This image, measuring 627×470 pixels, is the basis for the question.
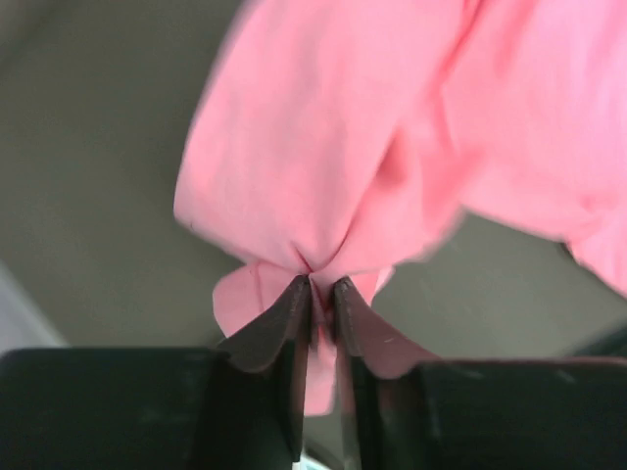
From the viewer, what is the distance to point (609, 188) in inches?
11.49

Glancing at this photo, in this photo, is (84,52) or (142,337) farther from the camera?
(142,337)

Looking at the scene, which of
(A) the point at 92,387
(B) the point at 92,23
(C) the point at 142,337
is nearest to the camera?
(A) the point at 92,387

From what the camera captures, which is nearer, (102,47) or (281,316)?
(281,316)

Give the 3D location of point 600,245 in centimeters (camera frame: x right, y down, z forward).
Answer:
(22.3, 0.8, 30.0)

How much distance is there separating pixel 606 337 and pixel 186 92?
1.312 feet

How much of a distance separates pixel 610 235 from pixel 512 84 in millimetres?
143

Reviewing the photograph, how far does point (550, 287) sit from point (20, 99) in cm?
46.0

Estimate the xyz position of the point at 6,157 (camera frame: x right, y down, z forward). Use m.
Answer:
(-0.263, -0.066, 0.318)

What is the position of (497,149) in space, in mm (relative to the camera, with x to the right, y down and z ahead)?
(137, -66, 291)

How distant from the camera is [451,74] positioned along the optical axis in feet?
0.924

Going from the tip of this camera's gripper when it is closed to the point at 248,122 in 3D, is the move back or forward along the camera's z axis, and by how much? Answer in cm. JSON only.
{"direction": "forward", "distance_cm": 3.6}

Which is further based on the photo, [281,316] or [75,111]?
[75,111]

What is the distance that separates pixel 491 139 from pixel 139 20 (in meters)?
0.284

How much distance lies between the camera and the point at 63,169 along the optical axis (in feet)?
1.043

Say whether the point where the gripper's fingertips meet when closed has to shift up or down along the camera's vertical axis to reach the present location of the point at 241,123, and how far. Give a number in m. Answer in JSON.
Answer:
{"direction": "up", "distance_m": 0.073}

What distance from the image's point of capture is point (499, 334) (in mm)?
324

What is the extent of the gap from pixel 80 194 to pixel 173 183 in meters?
0.083

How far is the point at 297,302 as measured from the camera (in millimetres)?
113

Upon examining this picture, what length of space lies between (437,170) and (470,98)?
0.191ft

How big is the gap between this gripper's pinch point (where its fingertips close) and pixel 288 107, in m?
0.087

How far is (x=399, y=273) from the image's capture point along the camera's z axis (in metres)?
0.318

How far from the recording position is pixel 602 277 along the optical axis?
305 millimetres

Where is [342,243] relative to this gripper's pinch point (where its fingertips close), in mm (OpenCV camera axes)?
(9, -16, 6)

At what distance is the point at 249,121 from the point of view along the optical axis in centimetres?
18.5

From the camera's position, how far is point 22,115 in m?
0.310

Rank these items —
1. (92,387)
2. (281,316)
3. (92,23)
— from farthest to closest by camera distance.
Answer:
(92,23) → (281,316) → (92,387)
